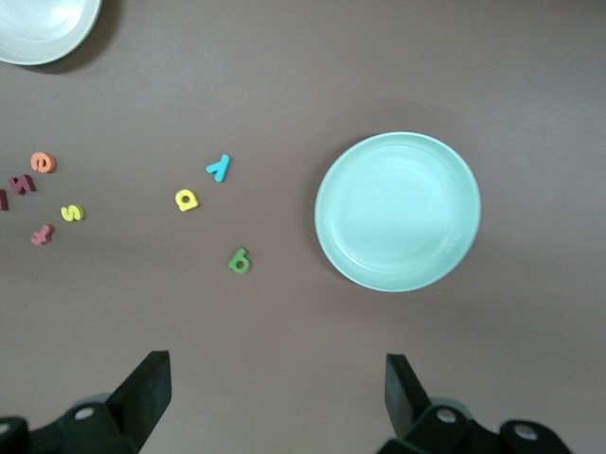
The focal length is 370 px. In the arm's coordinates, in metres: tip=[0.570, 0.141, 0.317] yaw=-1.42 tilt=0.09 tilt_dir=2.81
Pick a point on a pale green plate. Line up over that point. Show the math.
Pale green plate: at (398, 211)
Going straight down, the gripper lands at: (305, 225)
Error right in the image: about 0.117 m
Error up in the image: about 0.020 m
Image right, in the arm's axes = (cos(yaw), sin(yaw)) = (cos(-1.42), sin(-1.42)) = (0.150, -0.989)
Image up, in the arm's axes = (-sin(yaw), cos(yaw)) = (0.989, 0.150)
Move = error right * image right + error up * image up = 0.117 * (0.150, -0.989) + 0.020 * (0.989, 0.150) = (0.037, -0.113) m
Target = tip + move = (0.570, 0.141) + (0.037, -0.113) = (0.607, 0.028) m
Length of the move = sqrt(0.037^2 + (-0.113)^2) = 0.119 m
Lined up before the move (within 0.02 m)? 0.119 >= 0.02, so no
